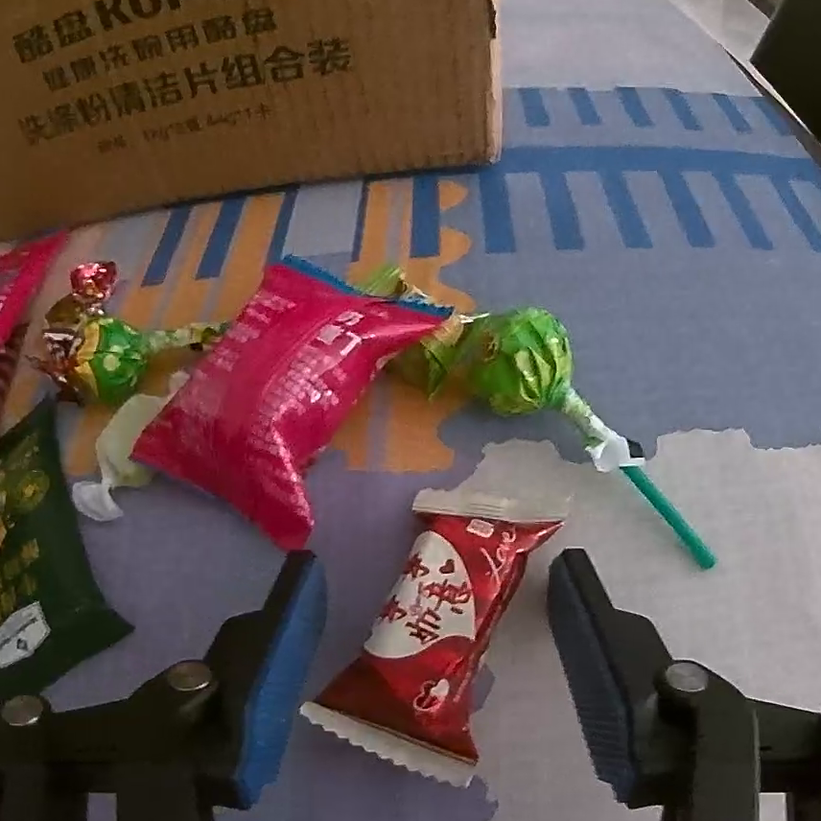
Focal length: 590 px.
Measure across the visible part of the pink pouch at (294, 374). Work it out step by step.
True size ≈ 5.9 cm
Edges: (218, 498), (346, 290)
Apparent size = √((346 - 218)² + (498 - 290)²) = 244 px
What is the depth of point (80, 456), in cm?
15.4
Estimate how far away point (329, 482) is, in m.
0.144
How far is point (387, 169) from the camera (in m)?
0.204
